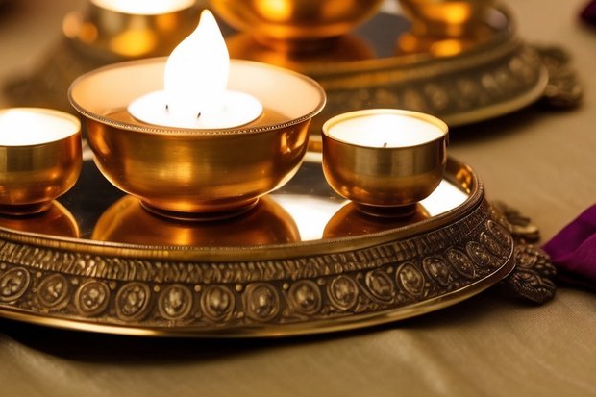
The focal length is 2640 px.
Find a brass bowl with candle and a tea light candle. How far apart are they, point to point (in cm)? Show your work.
Brass bowl with candle: pixel (196, 153), depth ~ 102.3 cm
Tea light candle: pixel (198, 86), depth ~ 104.5 cm
Difference in the image plane ~ 2.4 cm
Depth difference = 104.5 - 102.3 = 2.2 cm
Total distance = sqrt(difference in the image plane**2 + depth difference**2) = sqrt(2.4**2 + 2.2**2) = 3.3 cm
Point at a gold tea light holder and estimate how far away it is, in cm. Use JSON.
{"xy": [210, 260], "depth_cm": 101.4}
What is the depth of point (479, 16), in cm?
128.8
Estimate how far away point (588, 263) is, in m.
1.056
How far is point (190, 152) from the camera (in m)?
1.023
